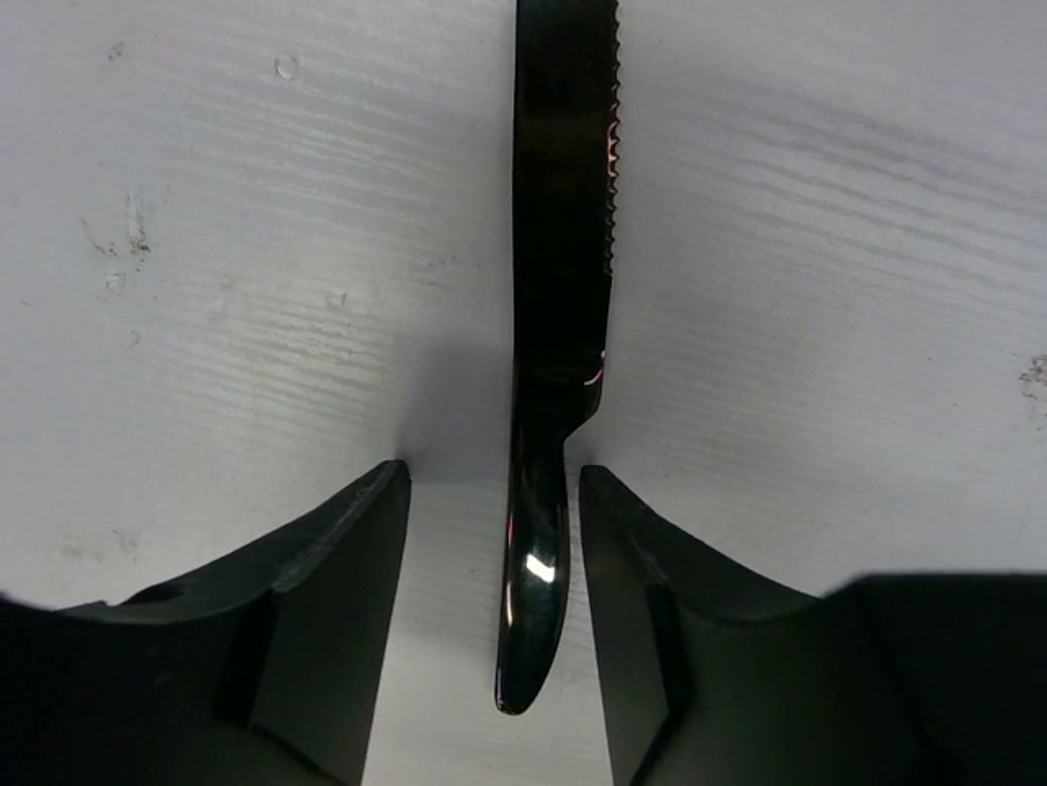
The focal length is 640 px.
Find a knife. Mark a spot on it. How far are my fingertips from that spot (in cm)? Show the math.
Where the fingertips would meet: at (493, 476), depth ≈ 14.9 cm
Knife: at (565, 123), depth ≈ 11.0 cm
Ahead = object depth - fingertip depth = 11.0 - 14.9 = -3.9 cm
Right of the fingertips ≈ 1.4 cm
Down from the fingertips ≈ -6.5 cm
Total distance = sqrt(ahead^2 + right^2 + down^2) = sqrt((-3.9)^2 + 1.4^2 + (-6.5)^2) = 7.7 cm
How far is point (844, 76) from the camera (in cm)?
10.8
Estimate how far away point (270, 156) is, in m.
0.12
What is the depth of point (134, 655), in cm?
4.7
